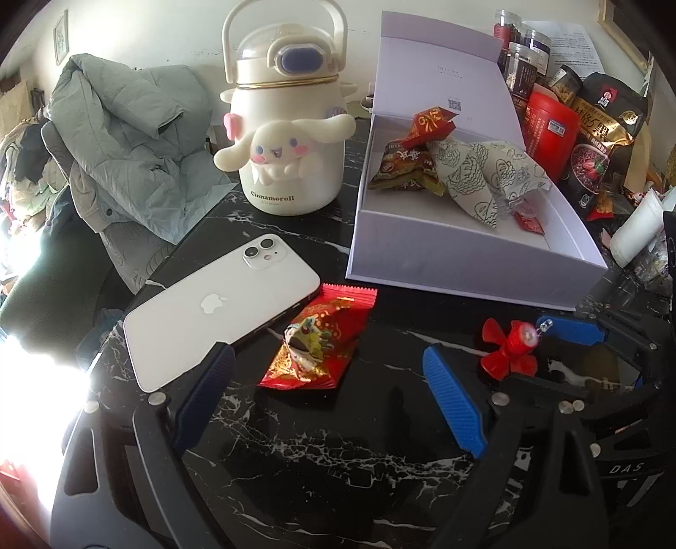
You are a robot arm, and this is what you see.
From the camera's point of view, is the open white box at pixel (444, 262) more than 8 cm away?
yes
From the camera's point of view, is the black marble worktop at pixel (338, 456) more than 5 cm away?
yes
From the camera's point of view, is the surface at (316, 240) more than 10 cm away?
yes
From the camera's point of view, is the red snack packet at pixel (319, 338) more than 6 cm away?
yes
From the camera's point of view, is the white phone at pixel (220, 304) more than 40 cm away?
no
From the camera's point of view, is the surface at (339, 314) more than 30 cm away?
no
